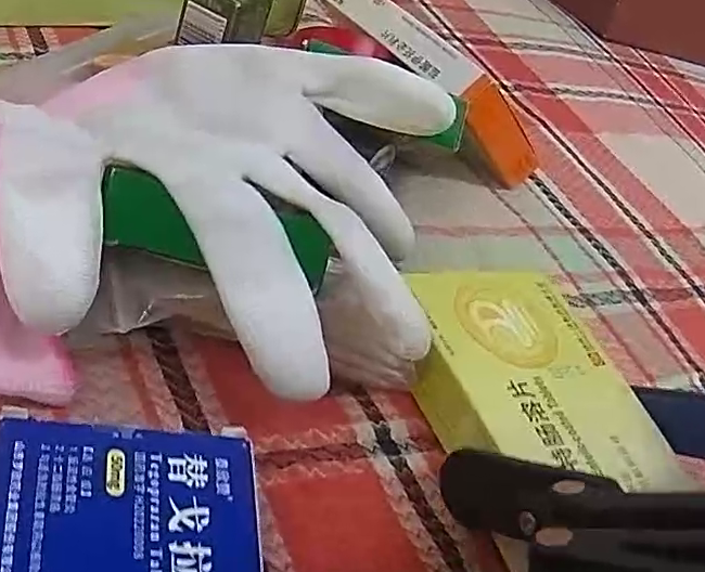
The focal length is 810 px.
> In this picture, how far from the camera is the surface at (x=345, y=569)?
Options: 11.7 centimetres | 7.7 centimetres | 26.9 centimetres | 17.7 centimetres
17.7 centimetres
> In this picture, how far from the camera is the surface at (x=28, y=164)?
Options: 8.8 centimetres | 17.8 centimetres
17.8 centimetres
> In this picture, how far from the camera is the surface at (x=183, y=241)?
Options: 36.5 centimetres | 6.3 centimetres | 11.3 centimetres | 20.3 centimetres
20.3 centimetres
